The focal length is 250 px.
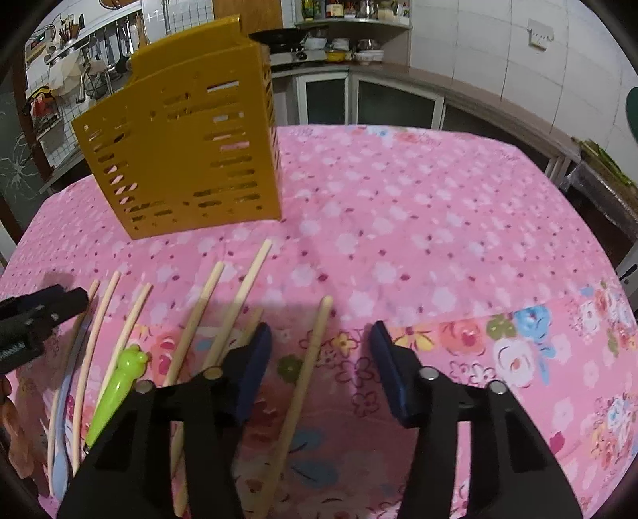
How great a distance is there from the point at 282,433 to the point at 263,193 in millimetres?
152

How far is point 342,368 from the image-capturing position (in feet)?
0.378

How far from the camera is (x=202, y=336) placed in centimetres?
12.6

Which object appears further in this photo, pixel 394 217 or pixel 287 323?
pixel 394 217

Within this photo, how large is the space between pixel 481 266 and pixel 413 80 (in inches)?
38.46

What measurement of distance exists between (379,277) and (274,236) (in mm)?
78

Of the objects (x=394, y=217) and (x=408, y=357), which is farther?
(x=394, y=217)

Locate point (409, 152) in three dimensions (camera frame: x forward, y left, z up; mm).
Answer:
(259, -107, 131)

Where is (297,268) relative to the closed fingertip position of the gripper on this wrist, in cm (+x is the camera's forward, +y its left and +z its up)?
(2.6, 1.5, 3.3)

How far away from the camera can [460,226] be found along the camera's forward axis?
0.178 meters

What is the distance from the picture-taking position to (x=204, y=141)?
0.132 meters

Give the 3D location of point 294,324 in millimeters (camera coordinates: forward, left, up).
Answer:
(132, 14, -34)

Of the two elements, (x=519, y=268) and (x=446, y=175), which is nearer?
(x=519, y=268)

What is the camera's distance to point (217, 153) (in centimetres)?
14.1

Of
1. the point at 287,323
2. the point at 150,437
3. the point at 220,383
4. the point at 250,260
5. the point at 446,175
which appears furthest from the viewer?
the point at 446,175

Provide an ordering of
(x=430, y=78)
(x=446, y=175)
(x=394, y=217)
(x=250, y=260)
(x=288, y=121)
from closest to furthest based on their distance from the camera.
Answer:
(x=250, y=260), (x=394, y=217), (x=446, y=175), (x=430, y=78), (x=288, y=121)

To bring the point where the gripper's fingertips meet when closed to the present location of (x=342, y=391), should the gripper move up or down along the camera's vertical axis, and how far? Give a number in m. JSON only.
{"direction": "down", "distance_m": 0.027}

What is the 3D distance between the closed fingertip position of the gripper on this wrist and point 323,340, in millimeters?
6

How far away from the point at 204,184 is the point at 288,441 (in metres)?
0.168

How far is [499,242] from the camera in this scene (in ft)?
0.549

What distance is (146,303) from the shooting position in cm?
13.9

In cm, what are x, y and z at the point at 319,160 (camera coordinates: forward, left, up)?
(24.0, 0.0, 10.5)

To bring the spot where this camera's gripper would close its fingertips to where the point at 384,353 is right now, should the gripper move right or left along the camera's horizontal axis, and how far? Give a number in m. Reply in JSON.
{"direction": "right", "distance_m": 0.025}

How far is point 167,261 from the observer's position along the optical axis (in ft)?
0.533

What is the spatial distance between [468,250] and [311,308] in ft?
0.408

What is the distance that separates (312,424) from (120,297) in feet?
0.533

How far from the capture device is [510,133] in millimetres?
552
